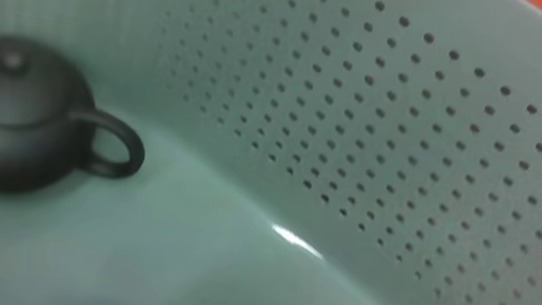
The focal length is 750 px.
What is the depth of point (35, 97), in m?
0.327
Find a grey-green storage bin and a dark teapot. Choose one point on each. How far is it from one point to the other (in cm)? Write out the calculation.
Grey-green storage bin: pixel (332, 86), depth ≈ 30.0 cm
Dark teapot: pixel (8, 115), depth ≈ 32.4 cm
Offset across the image ≈ 13.4 cm
Depth offset = 32.4 − 30.0 = 2.4 cm
Distance = √(offset across the image² + depth offset²) = √(13.4² + 2.4²) = 13.6 cm
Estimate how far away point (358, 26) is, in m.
0.276
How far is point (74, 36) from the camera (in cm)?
37.8
